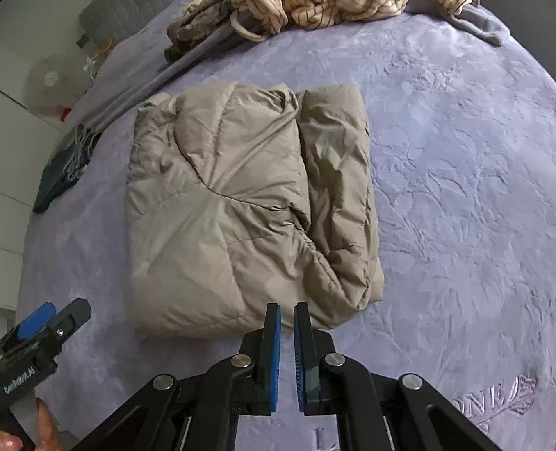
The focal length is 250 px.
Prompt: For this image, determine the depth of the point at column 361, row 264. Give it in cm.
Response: 15.5 centimeters.

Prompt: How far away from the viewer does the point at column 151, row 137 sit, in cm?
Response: Close to 27.2 centimeters.

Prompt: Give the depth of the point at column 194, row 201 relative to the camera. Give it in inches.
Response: The depth is 8.2 inches.

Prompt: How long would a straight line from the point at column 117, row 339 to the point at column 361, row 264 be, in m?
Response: Roughly 0.401 meters.

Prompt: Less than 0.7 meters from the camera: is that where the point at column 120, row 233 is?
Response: Yes.

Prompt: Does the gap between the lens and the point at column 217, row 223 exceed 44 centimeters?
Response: No.

